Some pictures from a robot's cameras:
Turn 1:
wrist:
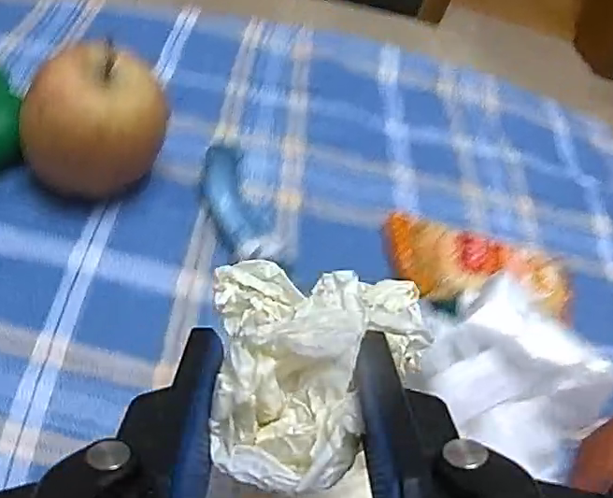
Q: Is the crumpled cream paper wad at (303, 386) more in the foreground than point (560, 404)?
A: Yes.
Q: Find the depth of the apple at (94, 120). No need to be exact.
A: 9 inches.
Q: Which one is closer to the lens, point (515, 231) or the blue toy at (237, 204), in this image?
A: The blue toy at (237, 204).
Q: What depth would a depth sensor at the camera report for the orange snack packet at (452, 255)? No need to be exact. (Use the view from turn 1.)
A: 11 inches.
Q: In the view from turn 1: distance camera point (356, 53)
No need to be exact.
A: 16 inches.
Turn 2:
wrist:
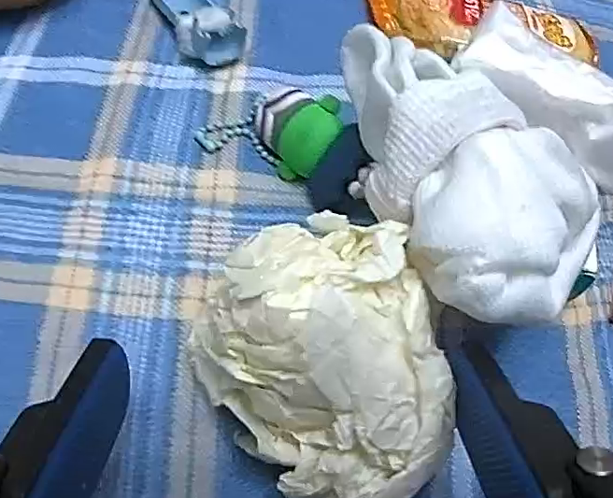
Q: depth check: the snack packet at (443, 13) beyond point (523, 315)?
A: Yes.
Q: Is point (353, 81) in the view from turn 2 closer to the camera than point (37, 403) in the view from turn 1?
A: Yes.
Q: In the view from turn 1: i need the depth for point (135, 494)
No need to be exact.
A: 3 inches.
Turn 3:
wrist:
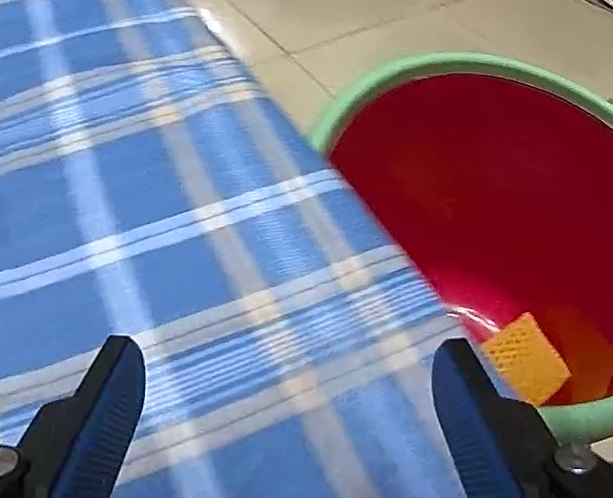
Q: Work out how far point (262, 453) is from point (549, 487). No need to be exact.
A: 5 inches.
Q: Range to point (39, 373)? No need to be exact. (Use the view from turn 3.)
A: 7 inches.
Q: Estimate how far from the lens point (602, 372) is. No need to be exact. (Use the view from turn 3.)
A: 14 inches.
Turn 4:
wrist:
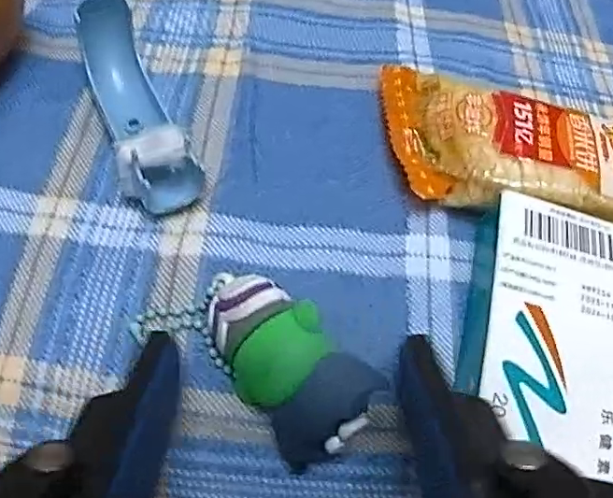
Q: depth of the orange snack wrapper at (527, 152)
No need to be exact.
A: 6 inches.
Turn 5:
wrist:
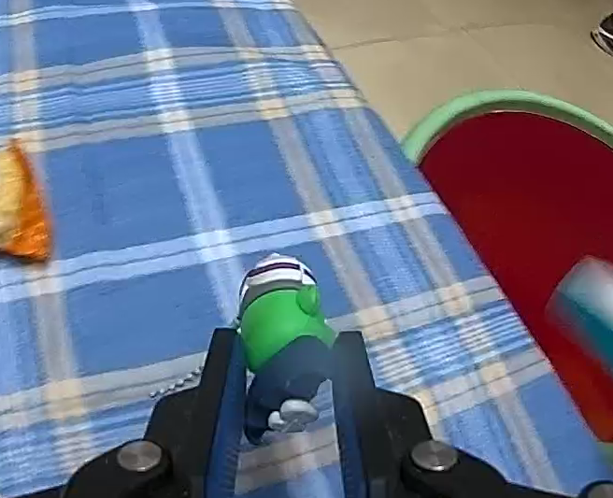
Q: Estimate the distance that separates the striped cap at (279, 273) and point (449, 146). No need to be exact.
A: 9 inches.
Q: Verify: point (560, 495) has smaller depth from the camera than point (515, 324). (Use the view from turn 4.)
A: Yes.
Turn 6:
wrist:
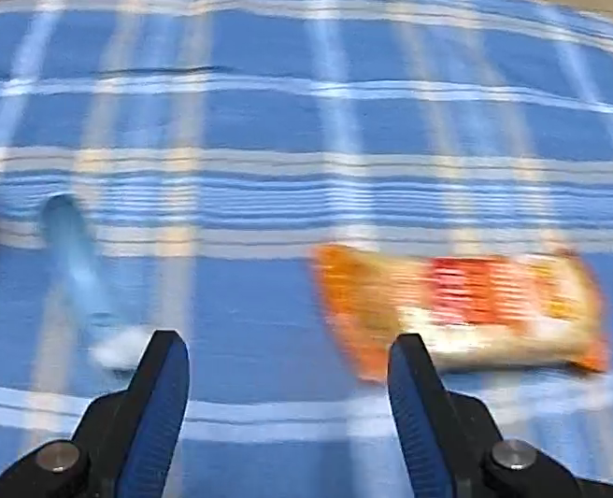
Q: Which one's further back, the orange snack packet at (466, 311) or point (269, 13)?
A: Point (269, 13).
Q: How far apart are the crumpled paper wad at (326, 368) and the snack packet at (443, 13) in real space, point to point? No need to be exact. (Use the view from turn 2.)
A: 6 inches.
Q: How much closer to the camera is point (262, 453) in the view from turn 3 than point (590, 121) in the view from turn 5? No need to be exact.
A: 7 inches.
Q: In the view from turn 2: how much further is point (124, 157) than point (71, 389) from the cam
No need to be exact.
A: 3 inches.
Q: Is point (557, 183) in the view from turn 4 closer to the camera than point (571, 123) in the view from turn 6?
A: Yes.
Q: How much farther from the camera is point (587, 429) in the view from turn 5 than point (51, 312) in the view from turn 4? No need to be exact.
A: 3 inches.
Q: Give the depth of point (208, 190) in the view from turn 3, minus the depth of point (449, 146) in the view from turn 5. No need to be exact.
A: -4 inches.
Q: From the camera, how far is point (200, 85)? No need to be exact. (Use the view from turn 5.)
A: 10 inches.
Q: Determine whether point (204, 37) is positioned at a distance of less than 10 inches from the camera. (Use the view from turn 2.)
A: Yes.
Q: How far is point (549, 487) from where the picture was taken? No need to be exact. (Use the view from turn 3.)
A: 3 inches.
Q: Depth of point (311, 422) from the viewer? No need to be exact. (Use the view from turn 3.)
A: 8 inches.
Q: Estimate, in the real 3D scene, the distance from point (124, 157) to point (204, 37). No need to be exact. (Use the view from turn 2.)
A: 2 inches.
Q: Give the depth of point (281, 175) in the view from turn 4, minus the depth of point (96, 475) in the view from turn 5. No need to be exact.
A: 4 inches.
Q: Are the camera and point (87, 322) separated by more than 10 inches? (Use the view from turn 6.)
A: No.
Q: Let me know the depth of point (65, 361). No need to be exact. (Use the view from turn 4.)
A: 5 inches.
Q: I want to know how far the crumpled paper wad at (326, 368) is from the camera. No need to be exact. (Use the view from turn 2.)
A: 4 inches.
